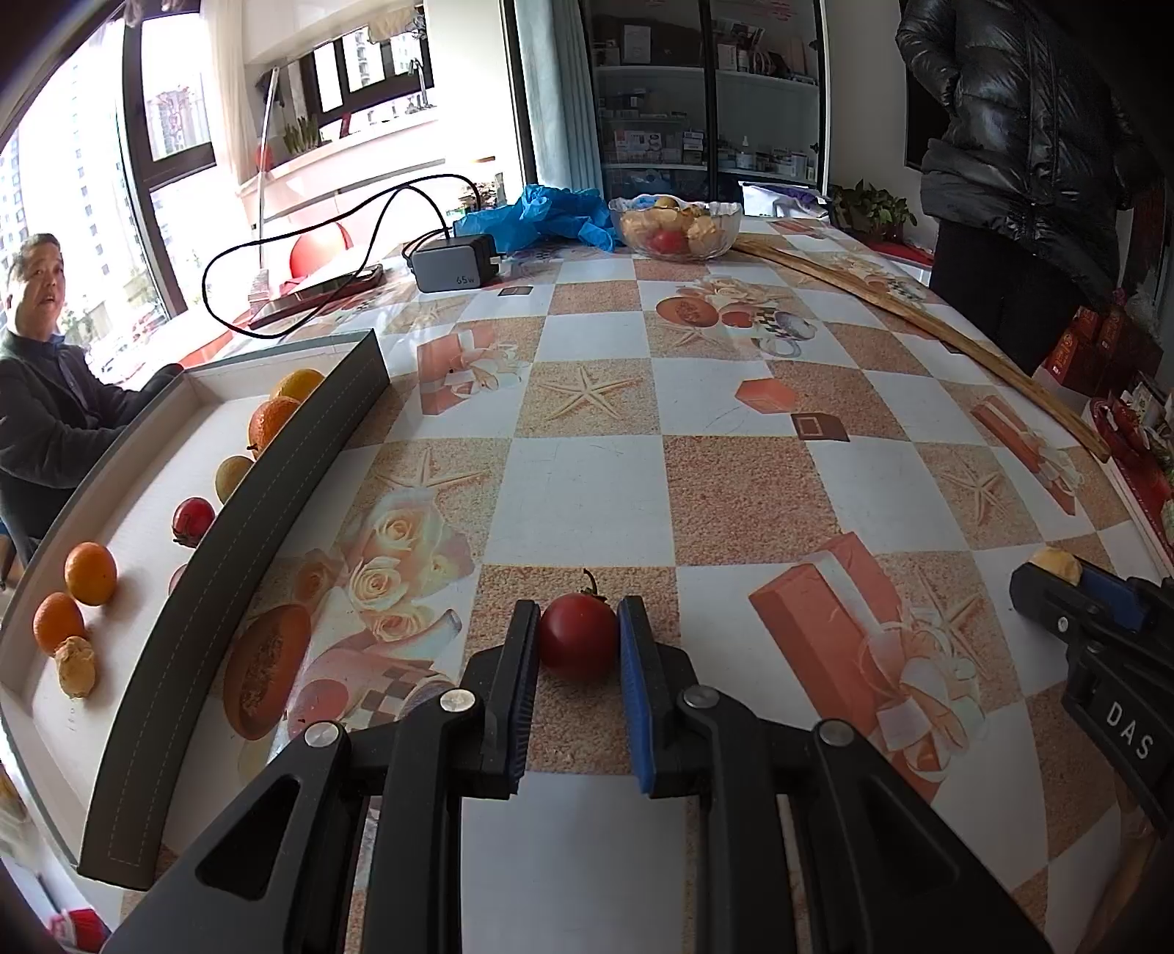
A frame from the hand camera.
Operator: For my lab report, what is the width of the small red tomato at (577, 627) (centimetres)? No need to be exact. Tell me briefly.
Robot: About 2 centimetres.
Operator: How far is the small red tomato at (577, 627) from where the picture was taken (centimetres)? No need to be exact. Tell me briefly.
Robot: Roughly 10 centimetres from the viewpoint.
